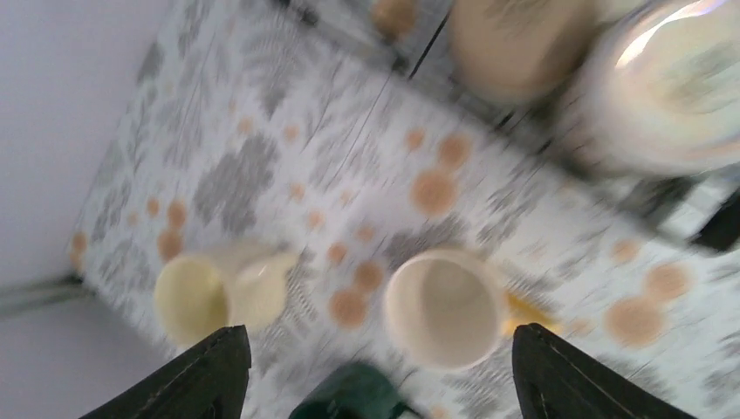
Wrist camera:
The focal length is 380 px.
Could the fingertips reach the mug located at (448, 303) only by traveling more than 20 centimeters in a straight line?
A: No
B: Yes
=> B
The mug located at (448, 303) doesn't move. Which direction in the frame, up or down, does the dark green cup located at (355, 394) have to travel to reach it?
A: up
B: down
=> A
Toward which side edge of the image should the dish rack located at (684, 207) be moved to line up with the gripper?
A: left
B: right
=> A
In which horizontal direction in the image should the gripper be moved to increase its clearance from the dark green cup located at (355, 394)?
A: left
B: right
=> B
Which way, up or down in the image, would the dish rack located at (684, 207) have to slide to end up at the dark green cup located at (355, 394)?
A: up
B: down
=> B
